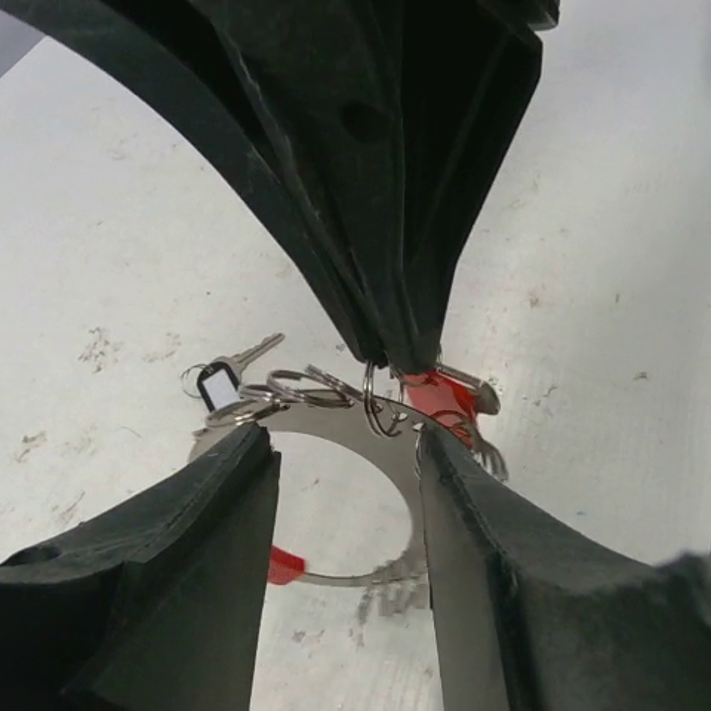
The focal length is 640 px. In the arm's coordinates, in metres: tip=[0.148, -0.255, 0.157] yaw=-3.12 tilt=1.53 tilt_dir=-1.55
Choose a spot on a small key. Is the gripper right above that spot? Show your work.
Small key: at (218, 381)
Spot straight below the gripper: (426, 617)
Gap right in the picture ≈ -0.110 m
Gap up in the picture ≈ 0.131 m
Picture right, in the arm's axes = (cos(yaw), sin(yaw)) = (cos(-3.12), sin(-3.12)) = (-1.000, -0.022)
Picture up, in the arm's axes = (-sin(yaw), cos(yaw)) = (0.022, -1.000)
Move = gap right × picture right + gap up × picture up = -0.110 × (-1.000, -0.022) + 0.131 × (0.022, -1.000) = (0.113, -0.129) m
Target = tip + move = (0.148, -0.255) + (0.113, -0.129) = (0.261, -0.384) m
Distance to move = √(0.113² + (-0.129)²) = 0.171 m
Lined up (within 0.02 m)? 0.171 ≥ 0.02, so no
